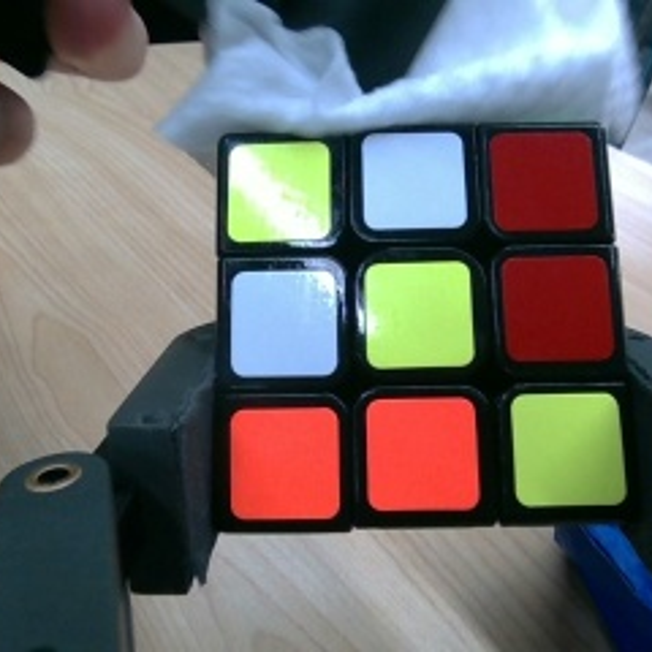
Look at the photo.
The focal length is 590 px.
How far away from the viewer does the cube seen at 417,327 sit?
8.3 cm
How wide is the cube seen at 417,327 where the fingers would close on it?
5.7 cm
